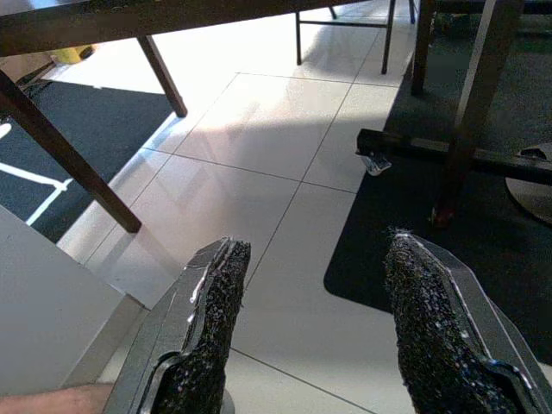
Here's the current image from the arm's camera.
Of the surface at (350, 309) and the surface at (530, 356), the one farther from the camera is the surface at (350, 309).
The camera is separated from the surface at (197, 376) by 6.7 centimeters.
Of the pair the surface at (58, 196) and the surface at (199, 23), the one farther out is the surface at (58, 196).
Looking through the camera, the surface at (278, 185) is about 108.6 centimeters away.
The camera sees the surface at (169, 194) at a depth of 114.6 centimeters.
